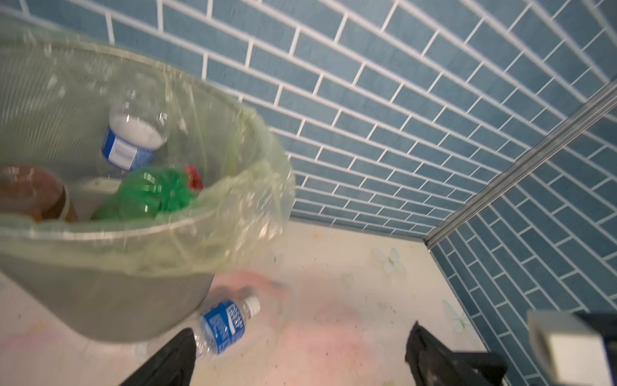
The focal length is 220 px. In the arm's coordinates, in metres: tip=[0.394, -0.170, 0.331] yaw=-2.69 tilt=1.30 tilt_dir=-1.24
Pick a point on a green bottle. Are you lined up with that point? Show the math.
Green bottle: at (150, 194)
Spot straight below the gripper: below the picture
Gap right in the picture ≈ -0.105 m
Gap up in the picture ≈ 0.103 m
Picture right, in the arm's axes = (cos(yaw), sin(yaw)) = (cos(-2.69), sin(-2.69)) = (-0.900, -0.436)
Picture up, in the arm's axes = (-sin(yaw), cos(yaw)) = (0.436, -0.900)
Move = gap right × picture right + gap up × picture up = -0.105 × (-0.900, -0.436) + 0.103 × (0.436, -0.900) = (0.139, -0.047) m
New position = tip + move = (0.394, -0.170) + (0.139, -0.047) = (0.533, -0.217) m
Length of the move = √(0.139² + (-0.047)²) = 0.147 m
Lined up (within 0.02 m)? 0.147 ≥ 0.02, so no
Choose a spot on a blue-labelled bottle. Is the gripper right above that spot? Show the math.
Blue-labelled bottle: at (130, 143)
Spot straight below the gripper: below the picture
Gap right in the picture ≈ -0.187 m
Gap up in the picture ≈ 0.229 m
Picture right, in the arm's axes = (cos(yaw), sin(yaw)) = (cos(-2.69), sin(-2.69)) = (-0.900, -0.436)
Picture up, in the arm's axes = (-sin(yaw), cos(yaw)) = (0.436, -0.900)
Move = gap right × picture right + gap up × picture up = -0.187 × (-0.900, -0.436) + 0.229 × (0.436, -0.900) = (0.268, -0.125) m
New position = tip + move = (0.394, -0.170) + (0.268, -0.125) = (0.662, -0.295) m
Length of the move = √(0.268² + (-0.125)²) = 0.296 m
Lined up (within 0.02 m)? 0.296 ≥ 0.02, so no
